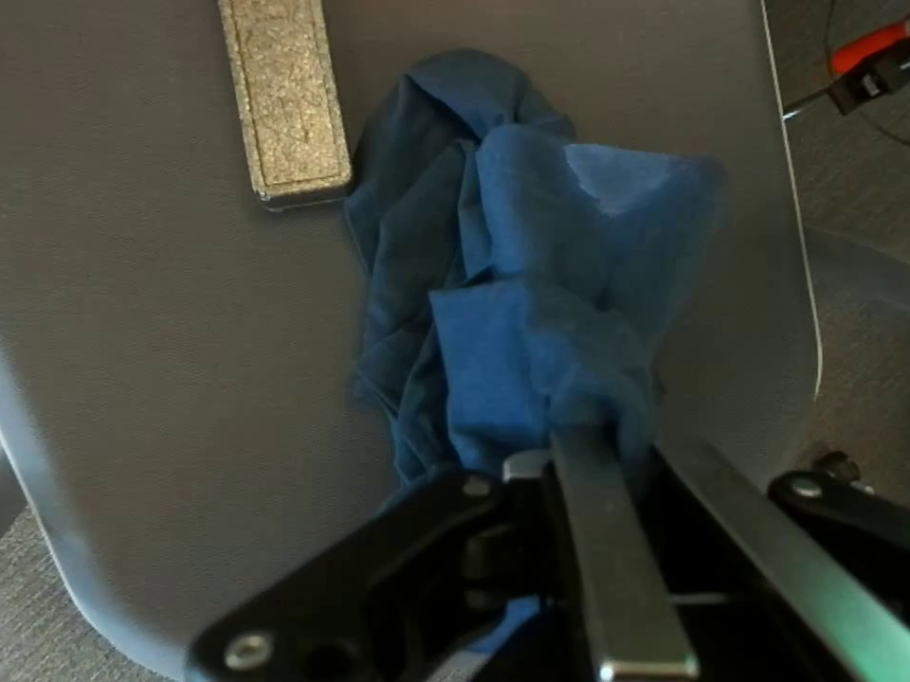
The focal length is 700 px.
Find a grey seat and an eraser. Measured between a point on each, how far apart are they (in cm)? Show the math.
Grey seat: pixel (170, 331), depth ≈ 36.2 cm
Eraser: pixel (289, 95), depth ≈ 34.8 cm
Gap in the image plane ≈ 13.5 cm
Depth gap = 36.2 − 34.8 = 1.4 cm
Straight-line distance = √(gap in the image plane² + depth gap²) = √(13.5² + 1.4²) = 13.6 cm
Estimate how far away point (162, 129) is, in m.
0.35
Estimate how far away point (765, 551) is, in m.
0.10
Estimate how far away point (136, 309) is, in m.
0.36
